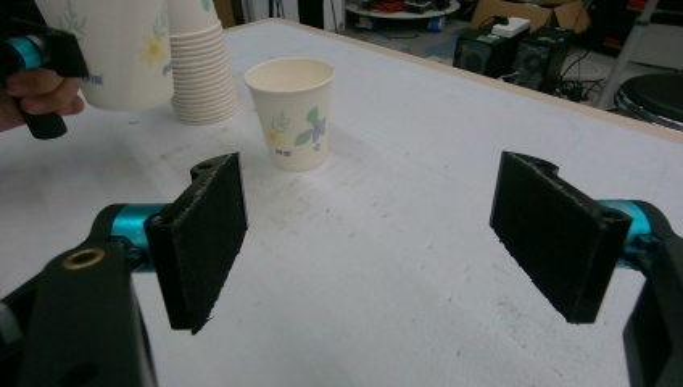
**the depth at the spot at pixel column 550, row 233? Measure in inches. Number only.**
3.3

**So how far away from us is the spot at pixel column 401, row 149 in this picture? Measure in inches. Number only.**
13.4

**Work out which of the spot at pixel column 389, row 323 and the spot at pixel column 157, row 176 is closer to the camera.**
spot at pixel column 389, row 323

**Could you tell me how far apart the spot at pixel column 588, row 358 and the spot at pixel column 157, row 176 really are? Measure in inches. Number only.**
13.4

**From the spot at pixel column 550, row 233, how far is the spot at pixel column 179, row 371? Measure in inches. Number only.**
7.4

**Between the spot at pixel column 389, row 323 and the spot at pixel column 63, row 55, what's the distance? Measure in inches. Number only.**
9.1

